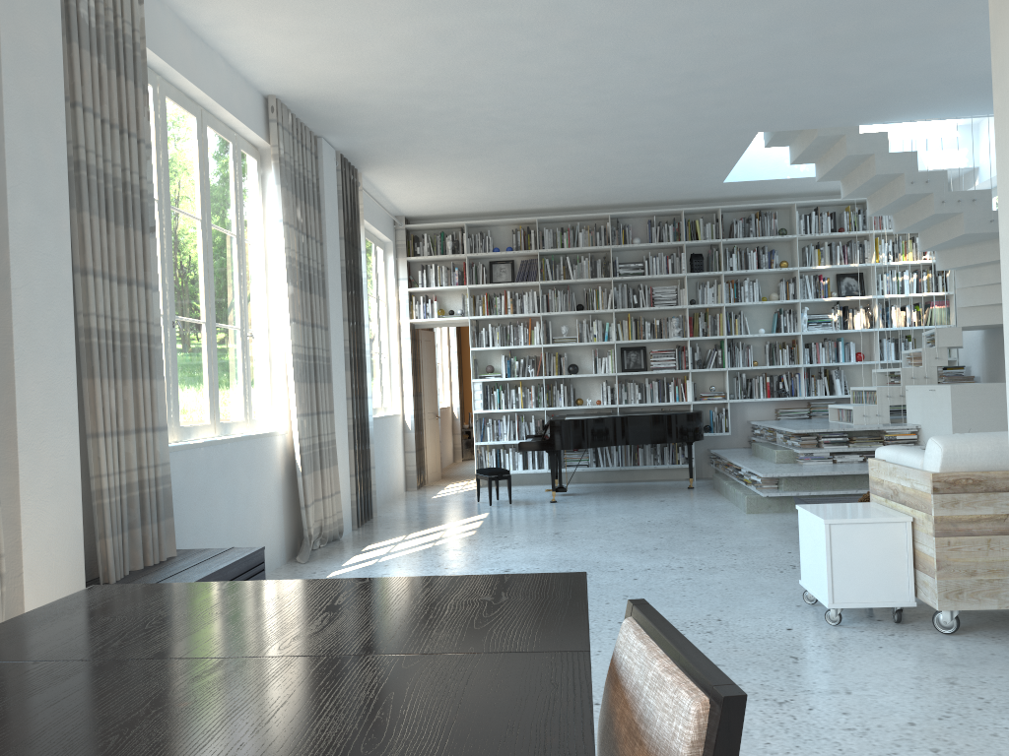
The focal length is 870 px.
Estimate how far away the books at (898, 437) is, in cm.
799.3
